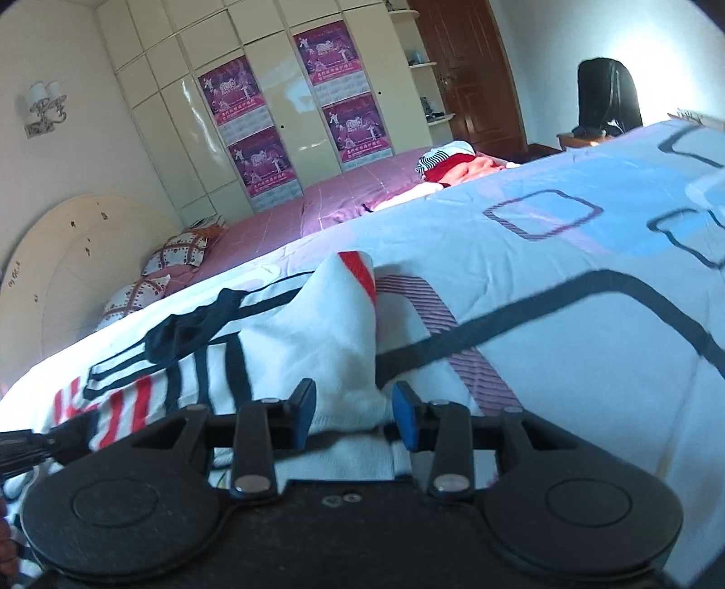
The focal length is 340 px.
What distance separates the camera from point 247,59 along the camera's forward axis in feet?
6.114

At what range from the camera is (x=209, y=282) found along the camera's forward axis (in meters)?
0.519

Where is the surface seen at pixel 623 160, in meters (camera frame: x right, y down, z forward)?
(0.429, -0.239, 0.372)

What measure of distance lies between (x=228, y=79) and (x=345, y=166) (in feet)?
3.798

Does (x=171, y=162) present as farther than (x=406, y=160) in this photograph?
Yes

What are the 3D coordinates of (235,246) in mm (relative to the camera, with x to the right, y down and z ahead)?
(-617, -329, 1666)

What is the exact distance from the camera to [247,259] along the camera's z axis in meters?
1.434

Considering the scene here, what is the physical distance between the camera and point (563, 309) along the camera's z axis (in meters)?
0.213

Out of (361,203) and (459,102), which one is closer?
(361,203)

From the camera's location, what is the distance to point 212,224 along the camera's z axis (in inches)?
92.23

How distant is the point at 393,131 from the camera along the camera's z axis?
2356mm

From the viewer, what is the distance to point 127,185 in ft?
5.871

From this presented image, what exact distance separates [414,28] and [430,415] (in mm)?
3277

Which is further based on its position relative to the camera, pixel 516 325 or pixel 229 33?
pixel 229 33

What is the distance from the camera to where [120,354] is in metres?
0.413

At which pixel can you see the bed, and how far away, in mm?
(567, 354), 182 mm

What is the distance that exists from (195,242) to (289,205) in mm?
593

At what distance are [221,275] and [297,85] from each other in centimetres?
221.2
